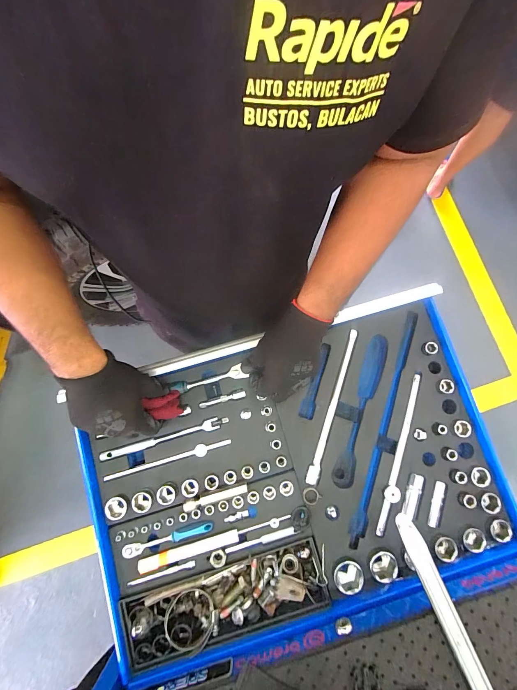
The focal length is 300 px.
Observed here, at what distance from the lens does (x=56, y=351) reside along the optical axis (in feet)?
1.072

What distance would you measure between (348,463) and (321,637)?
0.211 metres

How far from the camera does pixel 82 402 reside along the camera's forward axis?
36.8 cm

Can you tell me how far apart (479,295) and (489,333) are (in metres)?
0.195

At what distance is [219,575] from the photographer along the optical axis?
433 millimetres

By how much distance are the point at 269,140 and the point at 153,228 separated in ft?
0.359

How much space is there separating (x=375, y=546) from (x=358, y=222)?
17.82 inches

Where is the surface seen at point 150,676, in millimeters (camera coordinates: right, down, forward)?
(-144, 441, 395)

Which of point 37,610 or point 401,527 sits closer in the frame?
point 401,527

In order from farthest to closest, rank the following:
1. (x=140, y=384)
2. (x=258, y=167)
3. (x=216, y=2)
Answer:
1. (x=140, y=384)
2. (x=258, y=167)
3. (x=216, y=2)

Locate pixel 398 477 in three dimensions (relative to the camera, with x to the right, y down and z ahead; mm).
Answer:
(215, 203, 455)

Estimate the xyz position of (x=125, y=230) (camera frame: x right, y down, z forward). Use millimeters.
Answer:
(-110, -94, 244)

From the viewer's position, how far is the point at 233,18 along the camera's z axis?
14.0 cm

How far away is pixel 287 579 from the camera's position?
15.95 inches

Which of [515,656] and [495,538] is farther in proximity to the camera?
[495,538]

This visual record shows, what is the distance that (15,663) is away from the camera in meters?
1.180

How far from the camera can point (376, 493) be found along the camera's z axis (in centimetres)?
45.1

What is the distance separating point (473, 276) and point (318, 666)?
1.678 metres

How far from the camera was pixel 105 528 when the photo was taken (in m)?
0.427

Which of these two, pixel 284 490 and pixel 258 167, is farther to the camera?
pixel 284 490

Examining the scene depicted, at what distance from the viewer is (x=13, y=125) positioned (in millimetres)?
167

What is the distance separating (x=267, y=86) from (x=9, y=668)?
2.019 metres

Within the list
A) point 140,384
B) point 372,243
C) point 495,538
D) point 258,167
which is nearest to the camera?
point 258,167
